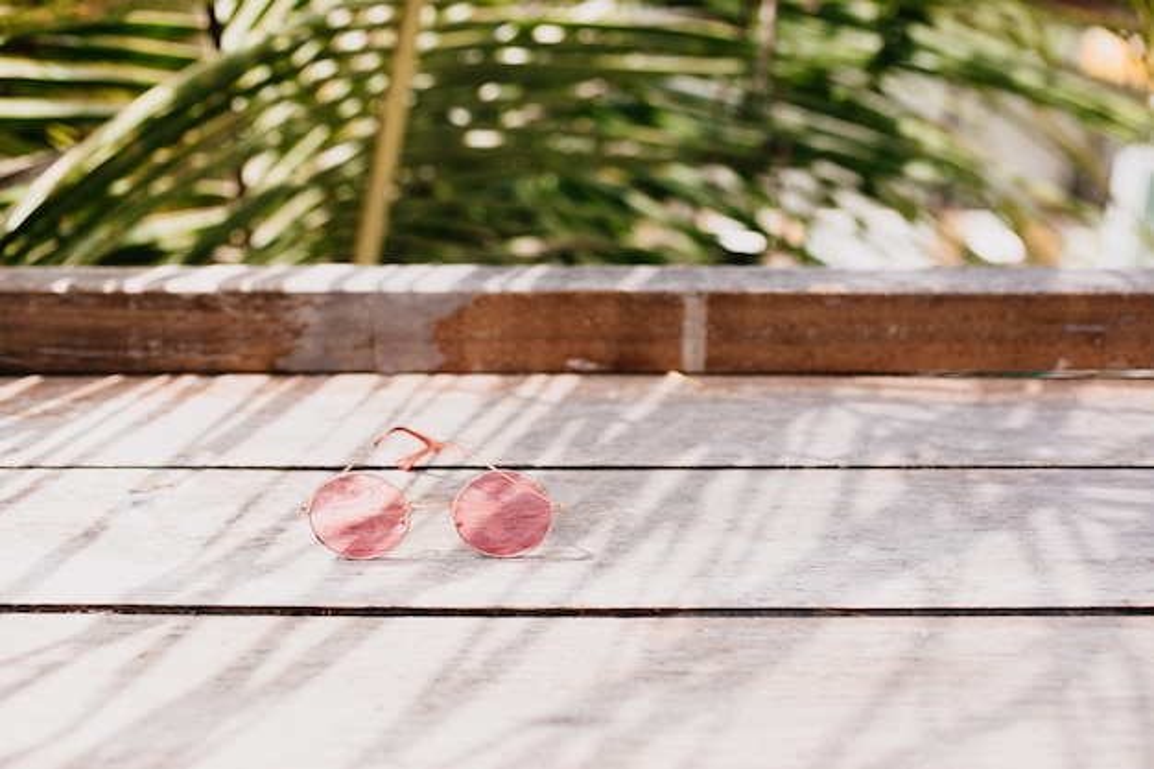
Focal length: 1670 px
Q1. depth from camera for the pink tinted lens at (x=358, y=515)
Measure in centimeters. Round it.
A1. about 89 centimeters

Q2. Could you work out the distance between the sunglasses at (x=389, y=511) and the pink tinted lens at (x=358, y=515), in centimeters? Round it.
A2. about 3 centimeters

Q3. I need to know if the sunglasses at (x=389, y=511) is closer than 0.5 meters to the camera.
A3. no

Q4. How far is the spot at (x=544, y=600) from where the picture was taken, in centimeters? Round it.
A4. about 85 centimeters

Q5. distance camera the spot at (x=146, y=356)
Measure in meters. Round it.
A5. about 1.11 meters

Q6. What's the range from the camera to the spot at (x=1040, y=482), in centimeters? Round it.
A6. about 96 centimeters

